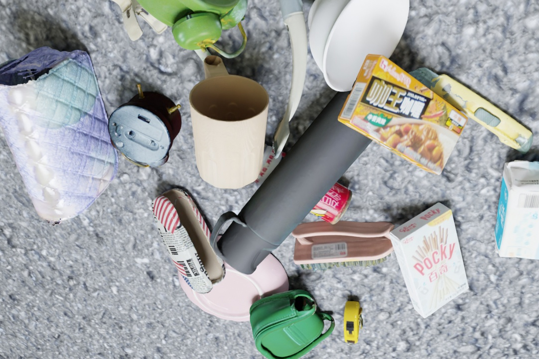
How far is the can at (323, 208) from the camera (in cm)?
60.7
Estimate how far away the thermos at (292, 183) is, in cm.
53.3
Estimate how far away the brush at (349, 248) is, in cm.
64.6
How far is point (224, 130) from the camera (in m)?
0.49
